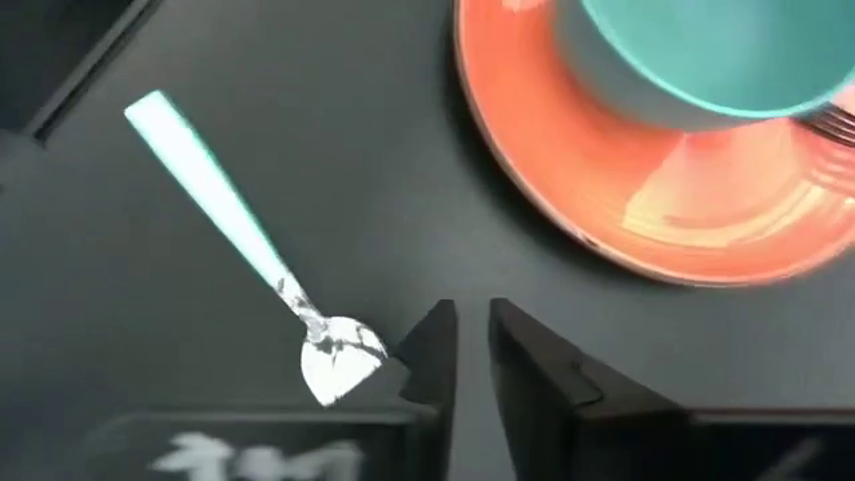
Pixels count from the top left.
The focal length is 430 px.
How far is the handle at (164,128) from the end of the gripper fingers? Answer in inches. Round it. 8 inches
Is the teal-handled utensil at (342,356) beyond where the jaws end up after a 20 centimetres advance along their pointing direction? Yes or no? no
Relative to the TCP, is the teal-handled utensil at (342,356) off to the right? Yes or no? no
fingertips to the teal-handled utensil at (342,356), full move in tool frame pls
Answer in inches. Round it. left: 2 inches, down: 3 inches and forward: 3 inches
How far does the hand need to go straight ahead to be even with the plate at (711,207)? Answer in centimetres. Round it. 12 centimetres
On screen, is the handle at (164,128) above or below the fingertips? above
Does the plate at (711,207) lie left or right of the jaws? right
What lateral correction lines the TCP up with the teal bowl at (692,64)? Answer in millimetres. right: 128 millimetres
